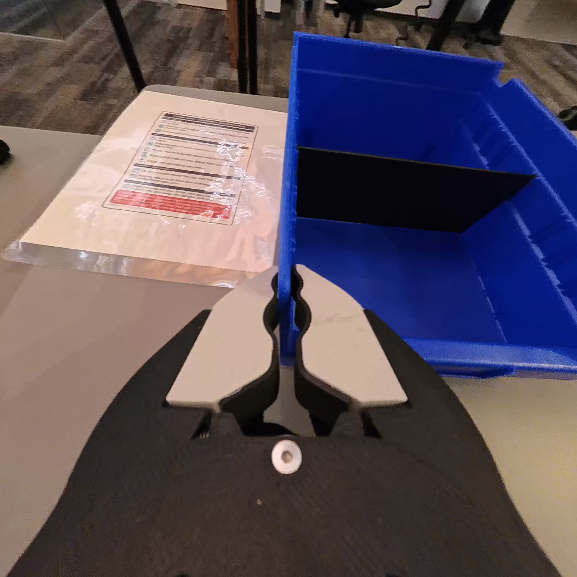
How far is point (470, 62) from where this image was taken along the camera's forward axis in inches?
9.19

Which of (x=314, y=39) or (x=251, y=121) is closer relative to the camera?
(x=314, y=39)

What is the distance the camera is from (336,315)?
0.300ft

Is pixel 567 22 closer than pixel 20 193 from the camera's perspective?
No

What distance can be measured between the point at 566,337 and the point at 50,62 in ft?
10.02

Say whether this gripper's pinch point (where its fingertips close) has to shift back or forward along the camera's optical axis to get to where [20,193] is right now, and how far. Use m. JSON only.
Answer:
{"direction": "forward", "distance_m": 0.191}

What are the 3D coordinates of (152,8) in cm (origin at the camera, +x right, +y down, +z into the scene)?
(-141.1, -290.8, 251.2)

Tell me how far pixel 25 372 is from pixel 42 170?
0.36m

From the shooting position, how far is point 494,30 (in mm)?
2886

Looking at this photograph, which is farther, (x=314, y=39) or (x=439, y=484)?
(x=314, y=39)

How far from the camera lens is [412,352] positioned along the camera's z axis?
7.7 centimetres

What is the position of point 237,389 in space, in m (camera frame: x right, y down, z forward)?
(-0.014, 0.027, 0.066)

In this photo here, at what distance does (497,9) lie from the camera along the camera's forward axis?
2.77 m

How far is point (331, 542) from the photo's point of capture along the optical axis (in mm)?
39

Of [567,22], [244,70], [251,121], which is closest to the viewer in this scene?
[251,121]

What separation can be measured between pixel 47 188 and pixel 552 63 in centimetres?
505.8

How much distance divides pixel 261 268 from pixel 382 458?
0.601 feet

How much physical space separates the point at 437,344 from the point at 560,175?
171 mm

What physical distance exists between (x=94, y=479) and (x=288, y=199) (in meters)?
0.13

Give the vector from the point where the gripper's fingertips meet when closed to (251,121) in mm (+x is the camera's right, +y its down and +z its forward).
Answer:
(-51, -218, 189)

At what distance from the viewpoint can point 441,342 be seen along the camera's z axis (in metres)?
0.14

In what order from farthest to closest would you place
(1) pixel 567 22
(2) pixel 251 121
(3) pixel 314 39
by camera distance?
(1) pixel 567 22 → (2) pixel 251 121 → (3) pixel 314 39

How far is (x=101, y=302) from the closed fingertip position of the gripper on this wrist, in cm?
15.6

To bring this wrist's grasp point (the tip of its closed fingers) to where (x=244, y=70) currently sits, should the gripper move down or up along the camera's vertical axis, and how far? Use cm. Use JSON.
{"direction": "up", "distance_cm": 70.7}

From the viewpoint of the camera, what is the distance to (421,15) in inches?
119.21

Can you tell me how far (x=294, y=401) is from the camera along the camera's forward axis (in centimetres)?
17.0

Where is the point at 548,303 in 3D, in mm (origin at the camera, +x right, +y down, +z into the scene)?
(189, 11, 176)
